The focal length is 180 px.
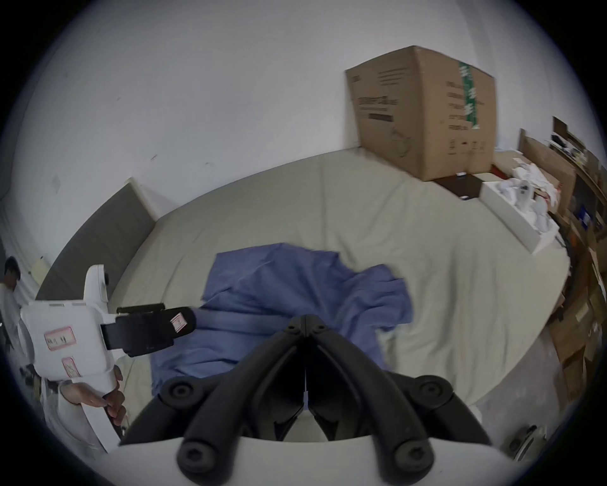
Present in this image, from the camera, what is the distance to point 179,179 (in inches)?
36.51

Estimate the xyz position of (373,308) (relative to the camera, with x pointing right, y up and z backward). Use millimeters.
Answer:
(114, -106, -266)

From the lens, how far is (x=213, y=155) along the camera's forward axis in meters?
0.893

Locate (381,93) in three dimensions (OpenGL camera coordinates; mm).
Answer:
(330, 636, -540)

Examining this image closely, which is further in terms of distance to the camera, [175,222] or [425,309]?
[175,222]

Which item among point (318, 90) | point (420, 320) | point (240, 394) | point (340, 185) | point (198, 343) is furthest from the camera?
point (318, 90)

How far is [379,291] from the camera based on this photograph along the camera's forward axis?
0.944 feet

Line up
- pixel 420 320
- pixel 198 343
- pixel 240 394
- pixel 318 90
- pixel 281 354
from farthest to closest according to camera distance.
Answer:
pixel 318 90, pixel 198 343, pixel 420 320, pixel 281 354, pixel 240 394

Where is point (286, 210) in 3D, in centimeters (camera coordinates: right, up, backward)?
(-5.4, 10.7, -57.6)

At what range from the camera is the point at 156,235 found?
789 millimetres

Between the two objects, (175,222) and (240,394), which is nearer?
(240,394)

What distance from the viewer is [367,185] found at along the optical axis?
584mm

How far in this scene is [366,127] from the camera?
0.813 meters

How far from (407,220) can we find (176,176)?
1240 millimetres

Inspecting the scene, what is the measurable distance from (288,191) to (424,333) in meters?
0.629

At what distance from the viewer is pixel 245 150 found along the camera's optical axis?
0.917 m

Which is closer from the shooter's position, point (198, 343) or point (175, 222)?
point (198, 343)

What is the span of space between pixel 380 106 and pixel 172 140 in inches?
44.41

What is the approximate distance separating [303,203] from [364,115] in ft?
2.192

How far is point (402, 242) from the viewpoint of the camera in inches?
14.46

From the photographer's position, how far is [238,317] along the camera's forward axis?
315 mm

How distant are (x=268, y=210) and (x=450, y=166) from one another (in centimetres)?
72.3

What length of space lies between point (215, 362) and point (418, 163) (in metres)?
0.828
